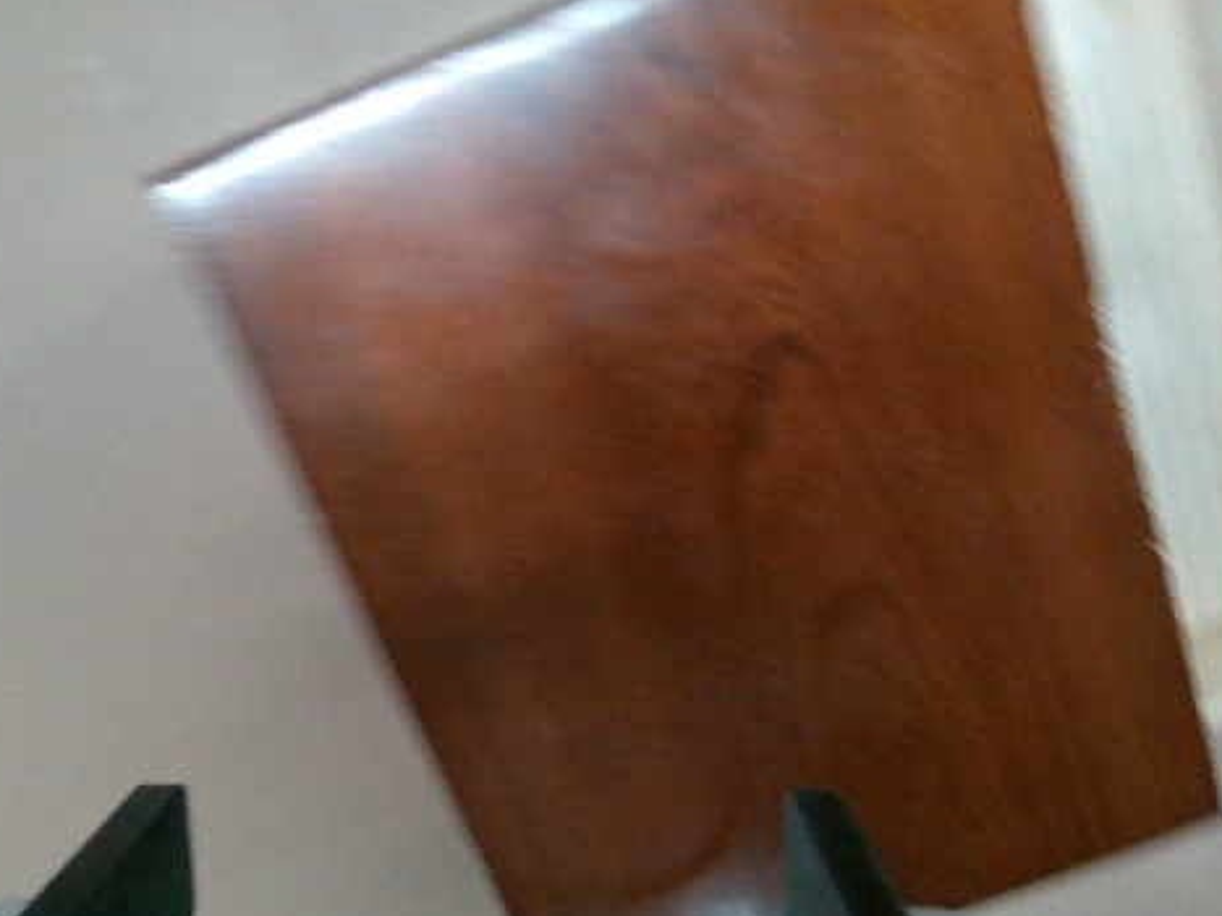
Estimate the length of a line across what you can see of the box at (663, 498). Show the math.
Physical size ≈ 25.2 cm
Endpoints: (370, 620), (1098, 319)
Size in the image = √((1098 - 370)² + (620 - 319)²) = 788 px
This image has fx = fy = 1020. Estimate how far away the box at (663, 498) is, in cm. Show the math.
Depth = focal length · physical size / size in the image = 1020 · 25.2 / 788 = 32.6 cm
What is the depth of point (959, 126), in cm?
30.0
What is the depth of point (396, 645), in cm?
34.0
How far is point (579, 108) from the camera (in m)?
0.296
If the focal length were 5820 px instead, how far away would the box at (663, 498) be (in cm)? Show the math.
Depth = focal length · physical size / size in the image = 5820 · 25.2 / 788 = 186.1 cm
